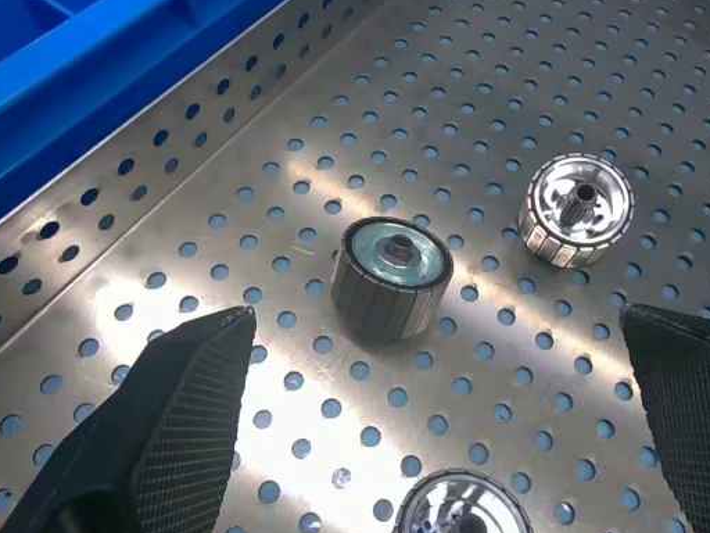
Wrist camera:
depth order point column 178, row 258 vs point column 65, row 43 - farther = point column 178, row 258
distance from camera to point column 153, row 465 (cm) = 6
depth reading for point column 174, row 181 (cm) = 23
